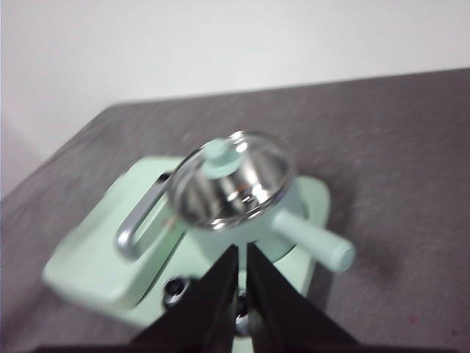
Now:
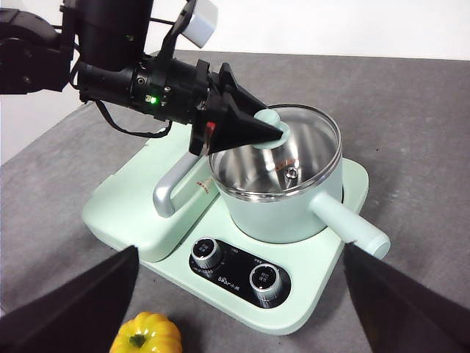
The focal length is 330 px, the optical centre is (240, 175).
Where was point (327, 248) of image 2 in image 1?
[299, 266]
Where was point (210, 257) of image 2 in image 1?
[183, 294]
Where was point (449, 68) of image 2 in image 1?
[386, 82]
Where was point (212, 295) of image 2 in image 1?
hidden
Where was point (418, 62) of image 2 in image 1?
[357, 82]
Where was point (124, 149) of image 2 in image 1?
[86, 203]
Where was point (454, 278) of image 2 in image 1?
[426, 275]
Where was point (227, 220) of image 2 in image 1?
[196, 256]
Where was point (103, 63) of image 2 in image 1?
moved
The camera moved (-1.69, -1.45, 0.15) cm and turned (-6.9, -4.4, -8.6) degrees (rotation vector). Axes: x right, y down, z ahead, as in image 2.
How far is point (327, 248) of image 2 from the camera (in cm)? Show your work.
Match in image 1: (299, 266)
Lens distortion: small
Without the rotation = (299, 266) rotated by (6.9, 4.4, 8.6) degrees = (312, 235)
Parallax in x = 312 - 327 = -15 px
Pixels from centre = 312 - 240 = 72 px
Depth = (focal length * move right - pixels from centre * move ahead) / parallax = (330 * (-1.69) - 72 * 0.15) / (-15) = (-557.7 - 10.8) / (-15) = -568.5 / (-15) = 37.9 cm
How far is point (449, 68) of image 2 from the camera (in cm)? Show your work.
Match in image 1: (386, 82)
Lens distortion: small
Without the rotation = (386, 82) rotated by (6.9, 4.4, 8.6) degrees = (441, 60)
Parallax in x = 441 - 449 = -8 px, too small to triangulate
Estimated depth ≈ 63.3 cm
